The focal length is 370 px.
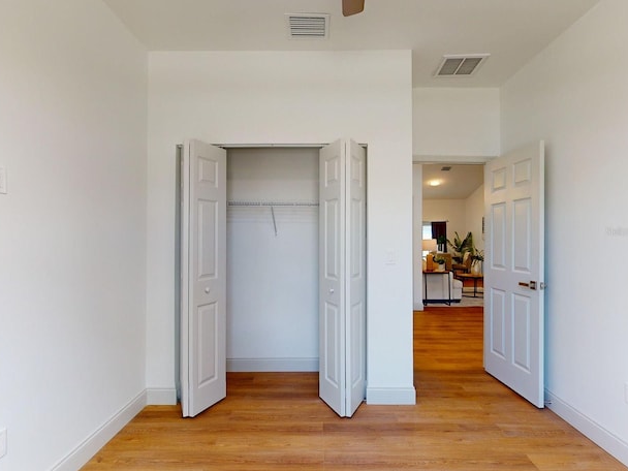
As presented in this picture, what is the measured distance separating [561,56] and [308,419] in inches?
129

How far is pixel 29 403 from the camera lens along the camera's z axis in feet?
5.97

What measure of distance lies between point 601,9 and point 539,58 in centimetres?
64

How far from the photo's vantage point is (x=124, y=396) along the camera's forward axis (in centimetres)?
264

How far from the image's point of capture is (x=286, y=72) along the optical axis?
300 cm

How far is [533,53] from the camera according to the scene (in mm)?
2980

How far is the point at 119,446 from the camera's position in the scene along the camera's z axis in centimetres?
236

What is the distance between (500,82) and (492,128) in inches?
16.8

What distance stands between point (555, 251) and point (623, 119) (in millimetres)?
1036

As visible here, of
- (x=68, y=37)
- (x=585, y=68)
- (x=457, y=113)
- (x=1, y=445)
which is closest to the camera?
(x=1, y=445)

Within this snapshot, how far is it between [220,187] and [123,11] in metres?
1.34

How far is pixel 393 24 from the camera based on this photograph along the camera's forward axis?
2594mm

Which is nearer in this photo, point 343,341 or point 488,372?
point 343,341

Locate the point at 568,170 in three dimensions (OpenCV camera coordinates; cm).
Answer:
(186, -47, 268)

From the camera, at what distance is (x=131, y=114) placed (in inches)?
108

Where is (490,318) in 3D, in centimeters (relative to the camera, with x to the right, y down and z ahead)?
(169, 80, 355)

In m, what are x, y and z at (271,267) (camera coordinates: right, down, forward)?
(-0.43, 0.32, 3.73)

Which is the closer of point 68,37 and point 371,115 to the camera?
point 68,37

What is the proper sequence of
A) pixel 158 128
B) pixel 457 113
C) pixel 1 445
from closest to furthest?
1. pixel 1 445
2. pixel 158 128
3. pixel 457 113

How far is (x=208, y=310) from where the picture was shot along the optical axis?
2852 millimetres

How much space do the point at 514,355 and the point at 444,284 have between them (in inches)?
165

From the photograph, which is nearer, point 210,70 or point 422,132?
point 210,70

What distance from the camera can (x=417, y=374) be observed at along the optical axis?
141 inches
